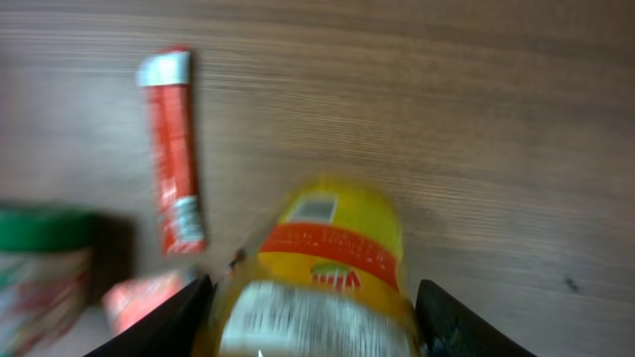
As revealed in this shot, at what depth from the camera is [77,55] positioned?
24.9 centimetres

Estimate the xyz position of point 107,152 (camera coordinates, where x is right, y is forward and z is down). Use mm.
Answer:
(-159, 246, -19)

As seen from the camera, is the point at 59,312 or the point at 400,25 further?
the point at 400,25

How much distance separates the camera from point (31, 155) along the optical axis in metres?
0.247

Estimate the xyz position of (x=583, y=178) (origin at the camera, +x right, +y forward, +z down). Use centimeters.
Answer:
(19.9, 23.6, 0.0)

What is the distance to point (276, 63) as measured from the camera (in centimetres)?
24.5

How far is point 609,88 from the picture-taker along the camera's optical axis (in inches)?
9.34

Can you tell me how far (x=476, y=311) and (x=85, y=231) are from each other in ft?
0.933

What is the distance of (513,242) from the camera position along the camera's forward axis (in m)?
0.235

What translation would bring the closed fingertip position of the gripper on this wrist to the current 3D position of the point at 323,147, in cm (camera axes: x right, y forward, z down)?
(0.7, 14.7, -5.7)

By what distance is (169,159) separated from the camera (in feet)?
0.763

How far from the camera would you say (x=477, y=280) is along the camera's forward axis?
235 millimetres

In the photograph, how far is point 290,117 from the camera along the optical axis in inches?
9.57

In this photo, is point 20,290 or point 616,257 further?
point 616,257

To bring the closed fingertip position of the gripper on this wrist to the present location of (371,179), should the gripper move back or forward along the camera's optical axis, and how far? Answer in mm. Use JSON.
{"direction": "forward", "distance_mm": 145}

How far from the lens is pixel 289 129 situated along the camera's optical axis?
243 millimetres

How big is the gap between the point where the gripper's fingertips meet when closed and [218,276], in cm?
16.7

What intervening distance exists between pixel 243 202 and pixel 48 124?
0.166 metres

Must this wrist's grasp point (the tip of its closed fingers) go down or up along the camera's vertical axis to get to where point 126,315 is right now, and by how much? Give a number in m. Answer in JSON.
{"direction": "down", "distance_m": 0.057}

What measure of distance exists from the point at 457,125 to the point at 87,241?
0.918 ft

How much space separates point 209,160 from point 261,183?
43 millimetres

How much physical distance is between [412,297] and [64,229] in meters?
0.239

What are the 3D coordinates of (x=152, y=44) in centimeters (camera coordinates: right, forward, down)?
(-12.6, 24.8, -10.4)

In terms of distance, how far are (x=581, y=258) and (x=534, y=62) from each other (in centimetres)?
14.9
